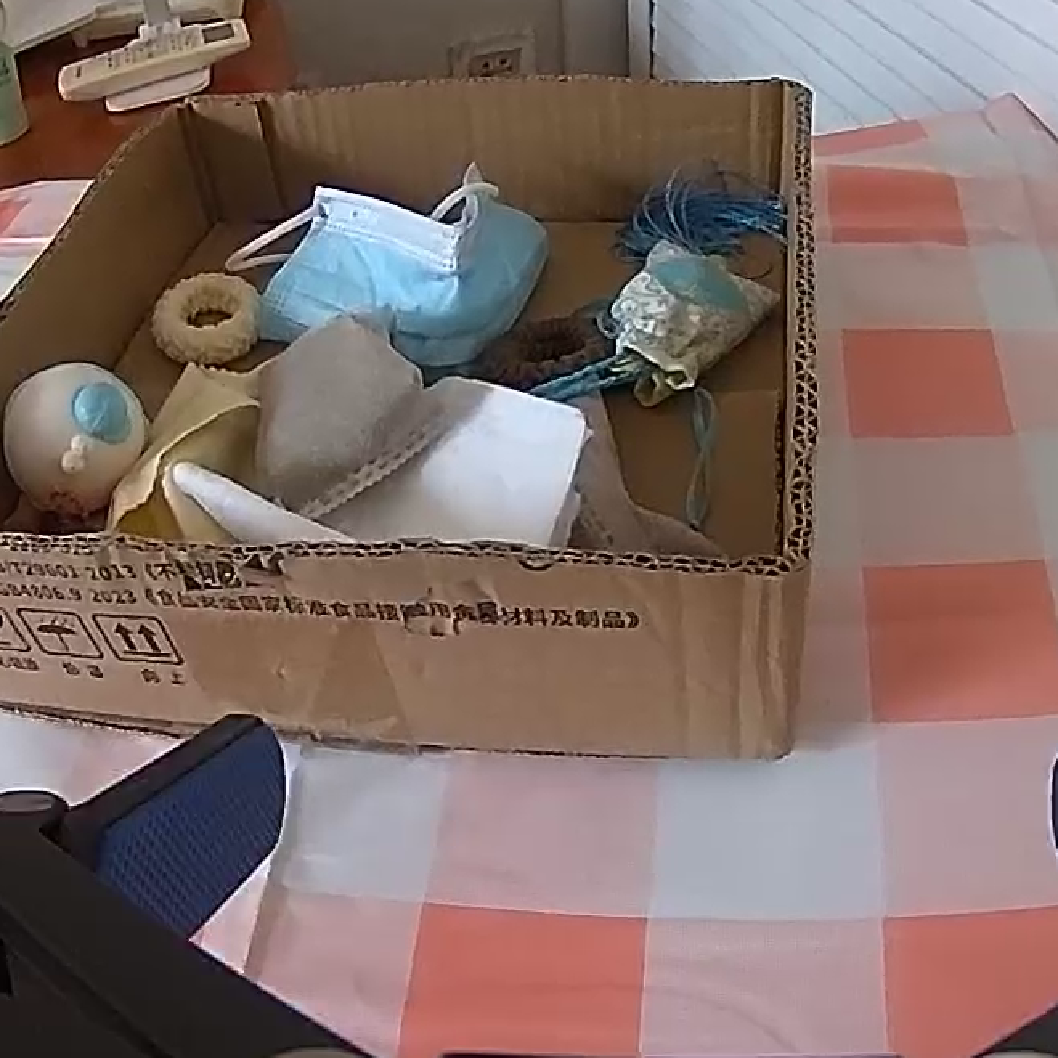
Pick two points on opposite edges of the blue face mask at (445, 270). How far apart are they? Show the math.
Real size ≈ 10.1 cm
Endpoints: (262, 295), (545, 257)
Size in pixels = √((545 - 262)² + (295 - 257)²) = 286 px
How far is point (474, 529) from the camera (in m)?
0.318
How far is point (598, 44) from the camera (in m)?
1.114
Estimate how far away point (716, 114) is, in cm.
44.2
